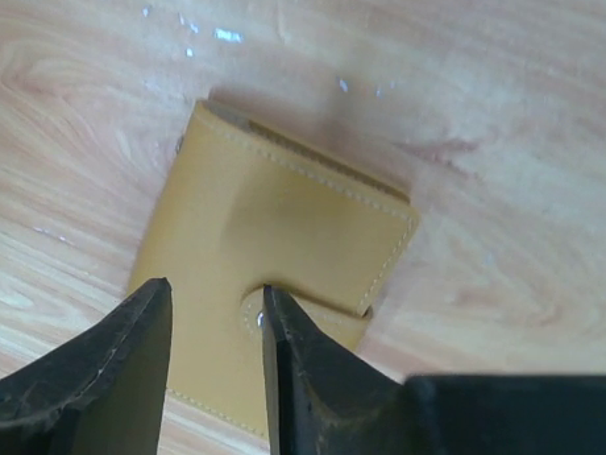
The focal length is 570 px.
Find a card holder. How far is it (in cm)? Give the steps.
Position in the image: (275, 215)
Endpoints: (149, 227), (365, 328)
Size in the image = sqrt((365 - 149)**2 + (328 - 227)**2) = 238 px
True size ~ 7.9 cm
Distance = focal length * true size / size in the image = 570 * 7.9 / 238 = 18.9 cm
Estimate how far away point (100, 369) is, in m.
0.089
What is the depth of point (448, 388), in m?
0.034
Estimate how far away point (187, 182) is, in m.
0.174
